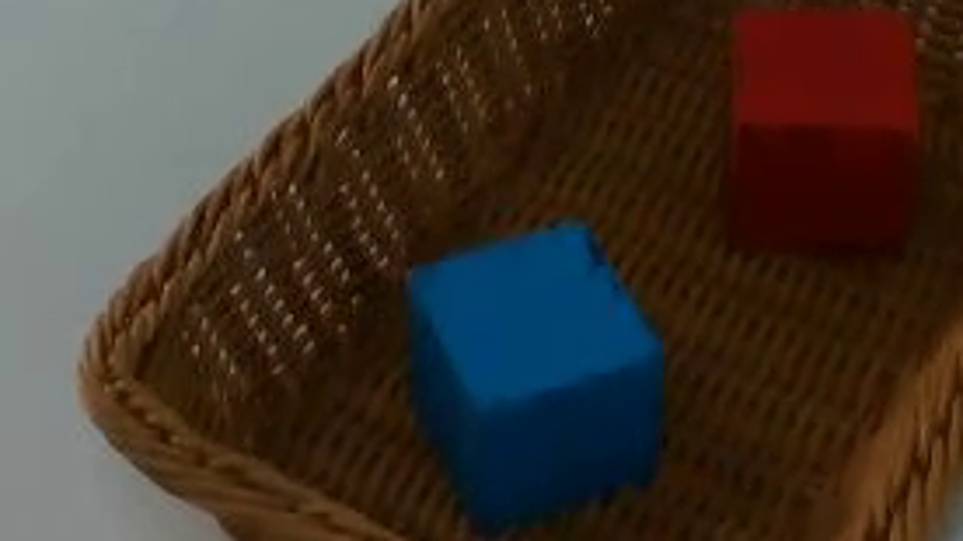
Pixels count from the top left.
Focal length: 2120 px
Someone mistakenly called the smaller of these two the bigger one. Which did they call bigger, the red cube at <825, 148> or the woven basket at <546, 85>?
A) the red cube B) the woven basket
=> A
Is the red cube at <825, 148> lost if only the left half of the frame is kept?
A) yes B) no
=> A
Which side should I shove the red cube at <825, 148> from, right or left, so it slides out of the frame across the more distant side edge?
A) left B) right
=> B
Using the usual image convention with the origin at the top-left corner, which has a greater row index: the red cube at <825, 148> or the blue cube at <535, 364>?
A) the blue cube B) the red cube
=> A
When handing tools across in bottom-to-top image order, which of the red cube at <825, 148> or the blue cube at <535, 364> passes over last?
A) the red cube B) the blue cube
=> A
